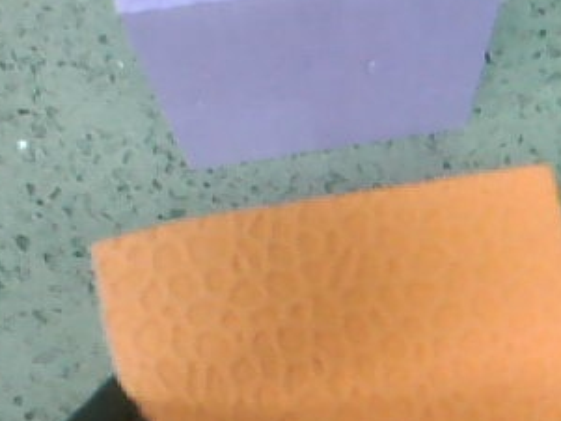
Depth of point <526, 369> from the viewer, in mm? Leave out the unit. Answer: 111
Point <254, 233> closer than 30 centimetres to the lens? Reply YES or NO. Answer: YES
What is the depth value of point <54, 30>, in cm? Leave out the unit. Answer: 21
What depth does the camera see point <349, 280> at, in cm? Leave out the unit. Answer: 12
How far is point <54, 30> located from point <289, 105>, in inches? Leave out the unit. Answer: 3
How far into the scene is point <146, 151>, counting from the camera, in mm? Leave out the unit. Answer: 196
